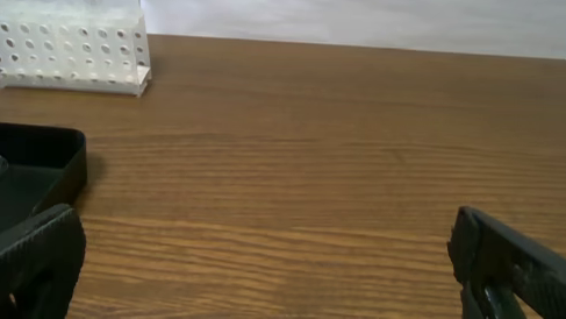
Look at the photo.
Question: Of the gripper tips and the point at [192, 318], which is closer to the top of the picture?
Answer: The gripper tips.

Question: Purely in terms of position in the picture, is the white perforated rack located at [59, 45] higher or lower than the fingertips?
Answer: Higher.

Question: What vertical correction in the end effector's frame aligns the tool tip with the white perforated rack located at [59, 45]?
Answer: 0.066 meters down.

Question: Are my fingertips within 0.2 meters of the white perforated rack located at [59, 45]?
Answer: Nope.

